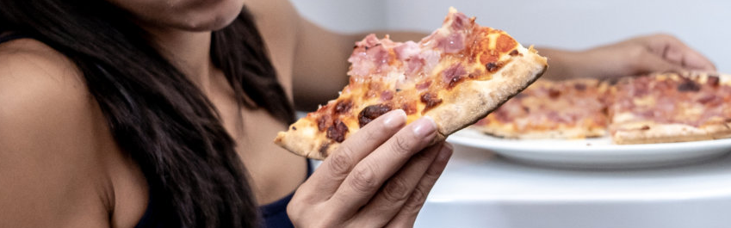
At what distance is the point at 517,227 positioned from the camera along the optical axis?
3.61 ft

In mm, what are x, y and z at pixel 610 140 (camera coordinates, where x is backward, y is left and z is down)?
(-1185, -228, 25)

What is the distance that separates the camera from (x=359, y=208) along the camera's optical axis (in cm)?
83

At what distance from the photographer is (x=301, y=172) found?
114 centimetres

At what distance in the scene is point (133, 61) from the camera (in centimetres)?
94

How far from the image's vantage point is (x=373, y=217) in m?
0.84

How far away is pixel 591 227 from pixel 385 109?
0.26m

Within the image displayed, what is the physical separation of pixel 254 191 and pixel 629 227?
312mm

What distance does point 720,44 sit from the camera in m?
1.50

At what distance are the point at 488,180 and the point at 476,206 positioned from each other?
6 centimetres

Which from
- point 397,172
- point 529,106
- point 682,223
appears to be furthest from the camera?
point 529,106

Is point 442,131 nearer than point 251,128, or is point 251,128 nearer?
point 442,131

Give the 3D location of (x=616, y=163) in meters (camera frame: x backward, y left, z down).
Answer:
(-1.17, -0.23, 0.05)

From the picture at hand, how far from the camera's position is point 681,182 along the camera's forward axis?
43.3 inches

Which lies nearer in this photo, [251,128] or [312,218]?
[312,218]

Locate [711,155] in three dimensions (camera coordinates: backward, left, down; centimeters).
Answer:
(-118, -32, 4)

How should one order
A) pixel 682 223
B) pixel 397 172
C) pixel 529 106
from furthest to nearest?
pixel 529 106 → pixel 682 223 → pixel 397 172

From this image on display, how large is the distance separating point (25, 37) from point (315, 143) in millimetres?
213

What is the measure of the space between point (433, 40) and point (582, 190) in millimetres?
225

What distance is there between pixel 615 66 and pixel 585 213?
0.40 metres

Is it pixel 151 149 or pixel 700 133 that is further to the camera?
pixel 700 133

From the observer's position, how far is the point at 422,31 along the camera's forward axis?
149cm

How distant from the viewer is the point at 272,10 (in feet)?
4.28
